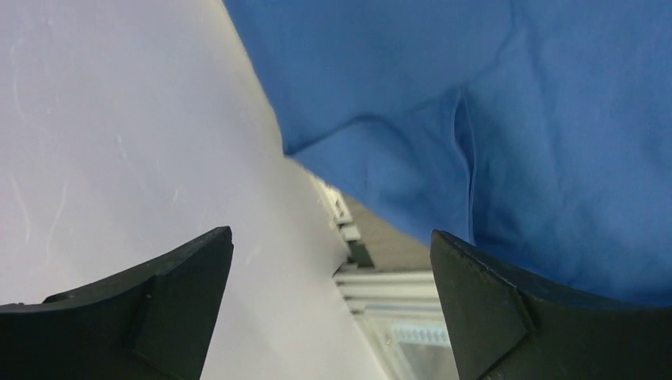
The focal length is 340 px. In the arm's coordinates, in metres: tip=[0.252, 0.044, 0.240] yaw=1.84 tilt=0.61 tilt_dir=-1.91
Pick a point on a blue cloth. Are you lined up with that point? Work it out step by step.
Blue cloth: pixel (475, 111)
Where the gripper would land if it went straight down: (453, 104)
Error right in the picture ≈ 0.020 m
Error up in the picture ≈ -0.003 m
Picture right, in the arm's axes = (cos(yaw), sin(yaw)) = (cos(1.84), sin(1.84)) = (-0.266, 0.964)
Picture up, in the arm's axes = (-sin(yaw), cos(yaw)) = (-0.964, -0.266)
Move = error right * picture right + error up * picture up = 0.020 * (-0.266, 0.964) + (-0.003) * (-0.964, -0.266) = (-0.002, 0.020) m
New position = tip + move = (0.252, 0.044) + (-0.002, 0.020) = (0.250, 0.064) m
Distance to move = sqrt((-0.002)^2 + 0.020^2) = 0.02010 m
Lined up (within 0.02 m)? 0.02010 >= 0.02, so no
